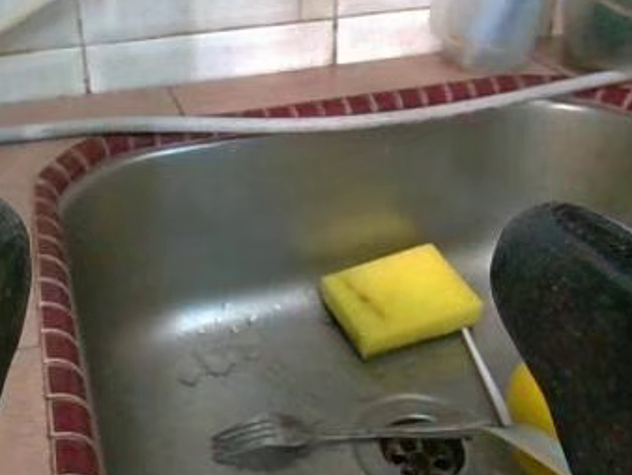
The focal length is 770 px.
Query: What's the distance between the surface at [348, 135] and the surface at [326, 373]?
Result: They're about 16.3 centimeters apart.
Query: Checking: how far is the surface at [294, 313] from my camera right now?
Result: It's roughly 55.8 centimeters from the lens.
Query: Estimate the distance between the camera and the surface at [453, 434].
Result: The depth is 49.1 centimeters.
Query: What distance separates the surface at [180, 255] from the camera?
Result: The camera is 50.6 centimeters from the surface at [180, 255].
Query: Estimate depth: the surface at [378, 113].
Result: 52.5 centimeters or so.
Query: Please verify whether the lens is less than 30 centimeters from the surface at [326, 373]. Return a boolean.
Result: False
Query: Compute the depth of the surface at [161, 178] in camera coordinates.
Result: Its depth is about 47.5 centimeters.
